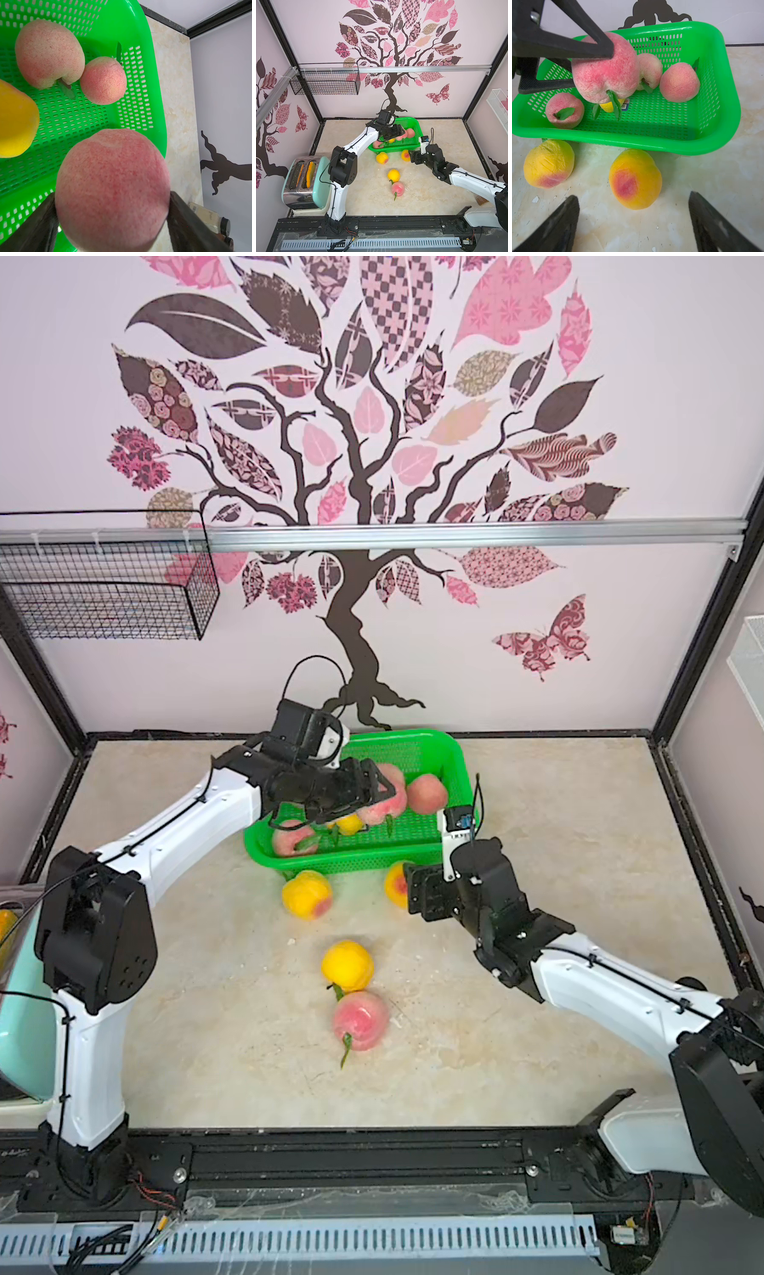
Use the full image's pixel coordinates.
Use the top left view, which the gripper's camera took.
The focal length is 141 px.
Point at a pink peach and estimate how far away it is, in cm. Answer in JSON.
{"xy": [112, 185], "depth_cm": 7.1}
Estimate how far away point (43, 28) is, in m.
0.15
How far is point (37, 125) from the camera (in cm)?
14.9
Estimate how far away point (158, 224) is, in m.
0.07
